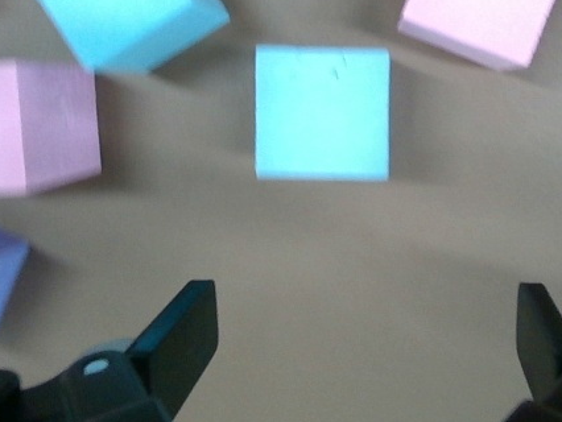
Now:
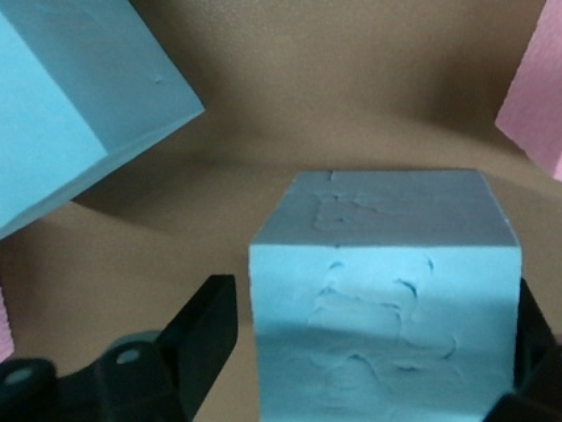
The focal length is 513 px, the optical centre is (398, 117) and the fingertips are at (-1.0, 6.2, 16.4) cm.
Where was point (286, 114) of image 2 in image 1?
[279, 23]
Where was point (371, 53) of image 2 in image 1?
out of view
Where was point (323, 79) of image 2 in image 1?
[300, 4]
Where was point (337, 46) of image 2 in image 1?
out of view
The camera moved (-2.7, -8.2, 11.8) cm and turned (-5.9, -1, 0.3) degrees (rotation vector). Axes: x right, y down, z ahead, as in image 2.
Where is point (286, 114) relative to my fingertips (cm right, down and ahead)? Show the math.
Match in image 1: (279, 23)
Lens distortion: small
With the camera's turn undone = (279, 23) rotated by (5.9, 1, -0.3) degrees = (285, -32)
Shift in y = -32 − 114 = -146 px
Pixels from centre = -32 − 117 = -149 px
Depth = (focal length × move down − pixels from centre × move ahead) / shift = (513 × (-8.2) − (-149) × 11.8) / (-146) = (-4206.6 − (-1758.2)) / (-146) = -2448.4 / (-146) = 16.8 cm
Right of the camera = (x − centre x) × depth / focal length = (286 − 398) × 16.8 / 513 = -3.7 cm
Down from the camera = (y − centre y) × depth / focal length = (114 − 117) × 16.8 / 513 = -0.1 cm
From the fingertips = (right, down, depth) − fingertips = (-3.7, -0.1, 16.8) − (-1.0, 6.2, 16.4) = (-2.7, -6.3, 0.4) cm
Is that point where the fingertips would close? no
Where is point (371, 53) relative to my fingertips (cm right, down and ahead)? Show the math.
Match in image 1: out of view, so can't triangulate
Depth by eye ≈ 16.5 cm
Right of the camera = (x − centre x) × depth / focal length = (371 − 398) × 16.5 / 513 = -0.9 cm
Down from the camera = (y − centre y) × depth / focal length = (53 − 117) × 16.5 / 513 = -2.1 cm
From the fingertips = (right, down, depth) − fingertips = (-0.9, -2.1, 16.5) − (-1.0, 6.2, 16.4) = (0.1, -8.3, 0.1) cm
Is that point where the fingertips would close? no
